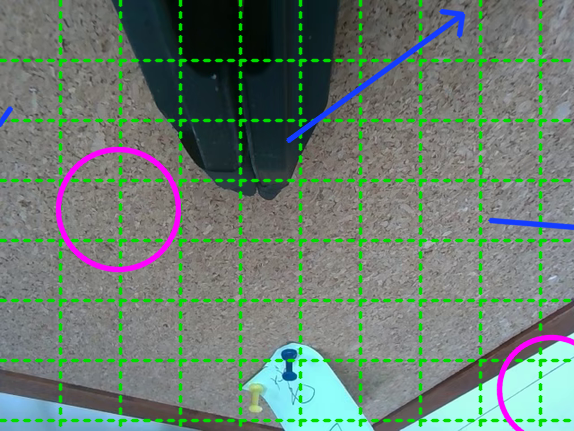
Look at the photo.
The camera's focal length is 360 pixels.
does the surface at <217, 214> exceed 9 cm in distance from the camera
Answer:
yes
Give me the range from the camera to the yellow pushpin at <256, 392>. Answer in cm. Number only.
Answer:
18.1
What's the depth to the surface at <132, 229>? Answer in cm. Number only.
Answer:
11.8
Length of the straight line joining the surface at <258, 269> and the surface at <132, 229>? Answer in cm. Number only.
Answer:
4.6
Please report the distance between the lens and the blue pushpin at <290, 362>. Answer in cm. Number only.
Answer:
16.1
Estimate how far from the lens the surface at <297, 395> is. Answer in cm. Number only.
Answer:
17.6
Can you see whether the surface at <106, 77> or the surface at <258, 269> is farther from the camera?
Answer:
surface at <258, 269>
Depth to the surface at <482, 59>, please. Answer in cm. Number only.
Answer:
8.9
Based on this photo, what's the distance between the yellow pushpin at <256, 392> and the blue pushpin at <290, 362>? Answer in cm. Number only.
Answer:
3.6
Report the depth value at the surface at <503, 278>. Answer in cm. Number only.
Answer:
13.9
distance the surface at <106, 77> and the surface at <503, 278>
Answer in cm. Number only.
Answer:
15.3
